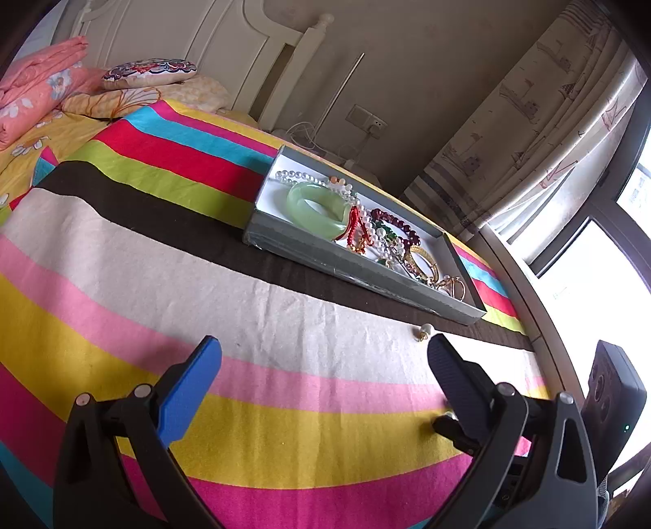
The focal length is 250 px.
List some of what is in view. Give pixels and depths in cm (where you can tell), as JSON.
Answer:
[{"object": "green bangle", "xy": [317, 204]}, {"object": "grey tray", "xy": [326, 261], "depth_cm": 19.8}]

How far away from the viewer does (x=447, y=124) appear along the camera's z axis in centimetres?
92.0

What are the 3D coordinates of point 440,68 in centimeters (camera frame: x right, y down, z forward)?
(50.1, -86.5, 74.1)

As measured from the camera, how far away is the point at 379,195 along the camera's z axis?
0.340 metres

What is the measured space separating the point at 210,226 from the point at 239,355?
0.105m

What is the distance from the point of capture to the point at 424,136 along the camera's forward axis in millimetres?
976

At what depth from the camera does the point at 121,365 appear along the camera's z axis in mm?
86

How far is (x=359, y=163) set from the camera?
3.542 feet

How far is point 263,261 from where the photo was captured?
0.185 meters

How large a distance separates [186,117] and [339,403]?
0.418 metres

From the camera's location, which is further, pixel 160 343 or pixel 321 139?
pixel 321 139

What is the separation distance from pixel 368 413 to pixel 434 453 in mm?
70

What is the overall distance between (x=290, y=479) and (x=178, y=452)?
5.6cm

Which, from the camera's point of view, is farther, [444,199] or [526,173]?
[444,199]

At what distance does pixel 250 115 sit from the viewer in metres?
0.890

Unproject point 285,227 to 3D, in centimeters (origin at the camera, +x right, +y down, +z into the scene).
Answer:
(-2.8, -2.9, 17.5)

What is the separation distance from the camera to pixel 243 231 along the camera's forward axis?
0.196 meters

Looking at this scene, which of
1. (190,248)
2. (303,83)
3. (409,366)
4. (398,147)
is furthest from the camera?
(398,147)
